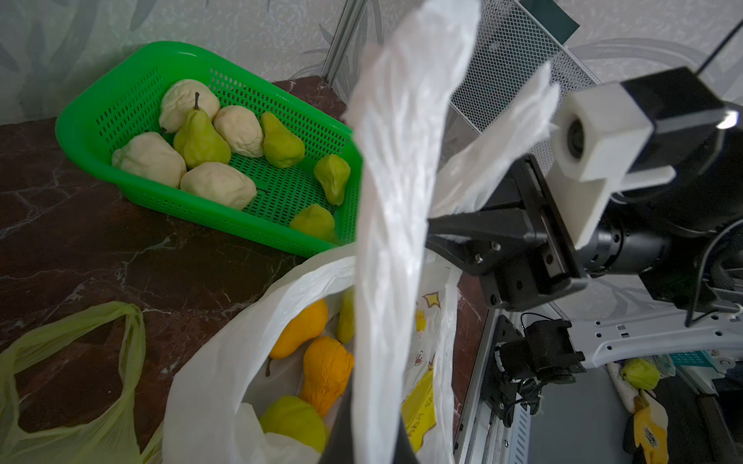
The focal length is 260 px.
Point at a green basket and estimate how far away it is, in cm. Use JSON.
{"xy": [114, 110], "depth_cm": 31.1}
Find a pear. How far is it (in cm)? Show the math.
Position in the image: (282, 144)
Endpoints: (265, 156), (288, 130)
Apparent size = sqrt((288 - 265)**2 + (156 - 130)**2) = 35 px
Actual size ~ 5.8 cm
Depth = focal length * actual size / apparent size = 260 * 5.8 / 35 = 43.1 cm
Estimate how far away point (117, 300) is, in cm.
28.9
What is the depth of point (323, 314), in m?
0.335
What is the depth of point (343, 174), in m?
0.485
